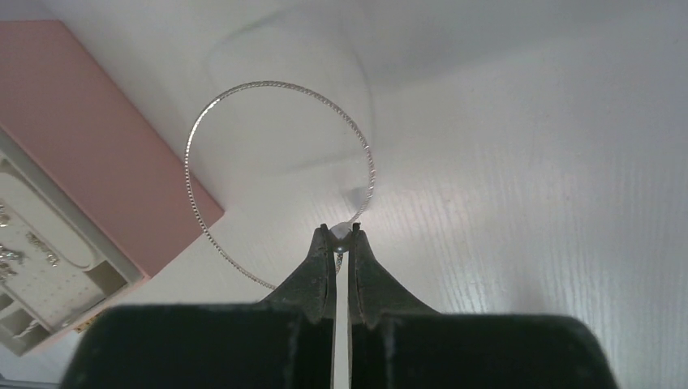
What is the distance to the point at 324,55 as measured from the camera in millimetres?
193

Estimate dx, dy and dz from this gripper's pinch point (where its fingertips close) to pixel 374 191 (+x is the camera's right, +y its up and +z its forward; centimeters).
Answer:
(1.9, 1.9, 7.4)

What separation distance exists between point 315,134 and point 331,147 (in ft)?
0.042

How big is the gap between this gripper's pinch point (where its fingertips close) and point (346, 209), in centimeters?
8.6

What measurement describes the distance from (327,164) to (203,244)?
0.474ft

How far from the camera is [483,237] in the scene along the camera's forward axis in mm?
215

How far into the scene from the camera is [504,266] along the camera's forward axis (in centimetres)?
22.0

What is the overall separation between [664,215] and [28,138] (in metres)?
0.339

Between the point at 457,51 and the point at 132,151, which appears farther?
the point at 132,151

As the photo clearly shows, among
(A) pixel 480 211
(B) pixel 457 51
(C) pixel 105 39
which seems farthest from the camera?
(C) pixel 105 39

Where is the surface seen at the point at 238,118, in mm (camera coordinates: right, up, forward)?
(-70, 50, 228)

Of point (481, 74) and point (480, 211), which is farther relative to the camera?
point (480, 211)

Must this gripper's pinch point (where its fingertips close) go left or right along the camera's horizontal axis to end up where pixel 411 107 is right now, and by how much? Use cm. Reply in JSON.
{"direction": "right", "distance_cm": 3.7}

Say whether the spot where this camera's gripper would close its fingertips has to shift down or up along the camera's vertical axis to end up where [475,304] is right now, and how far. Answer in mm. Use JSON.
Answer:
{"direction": "down", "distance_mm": 59}

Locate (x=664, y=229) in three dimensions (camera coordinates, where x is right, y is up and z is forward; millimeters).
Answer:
(167, -18, 182)

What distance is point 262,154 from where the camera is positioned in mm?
235

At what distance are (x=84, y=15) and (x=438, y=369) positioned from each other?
0.298 meters

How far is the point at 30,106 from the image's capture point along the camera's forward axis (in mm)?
195

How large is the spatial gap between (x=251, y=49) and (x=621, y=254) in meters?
0.241

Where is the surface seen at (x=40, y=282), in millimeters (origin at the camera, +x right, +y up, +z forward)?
(-228, -65, 257)

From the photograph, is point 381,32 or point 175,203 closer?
point 381,32

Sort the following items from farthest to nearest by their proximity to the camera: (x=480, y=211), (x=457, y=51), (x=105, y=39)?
(x=105, y=39) > (x=480, y=211) > (x=457, y=51)

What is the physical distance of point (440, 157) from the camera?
0.655 feet

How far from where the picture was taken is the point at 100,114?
22.4 centimetres

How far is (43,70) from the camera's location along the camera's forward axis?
0.209 meters

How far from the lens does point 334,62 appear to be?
0.632 feet

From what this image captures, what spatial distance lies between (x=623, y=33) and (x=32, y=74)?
30.9cm
